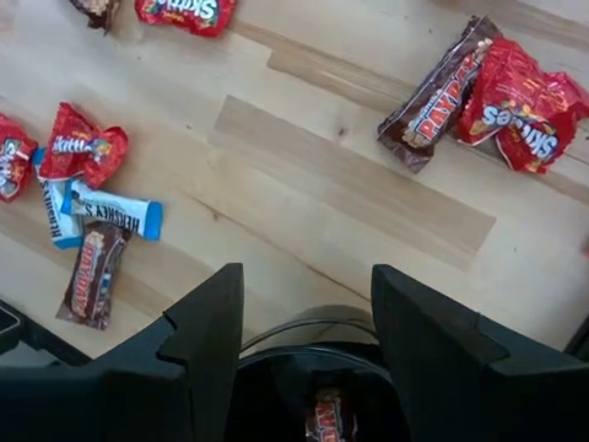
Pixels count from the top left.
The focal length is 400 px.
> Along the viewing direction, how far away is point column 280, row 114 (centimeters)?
about 30 cm
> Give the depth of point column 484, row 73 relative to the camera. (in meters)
about 0.25 m
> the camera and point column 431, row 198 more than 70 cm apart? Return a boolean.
false
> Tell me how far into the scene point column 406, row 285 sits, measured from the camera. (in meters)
about 0.09 m
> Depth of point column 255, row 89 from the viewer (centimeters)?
about 31 cm
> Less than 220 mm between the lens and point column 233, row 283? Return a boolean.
true
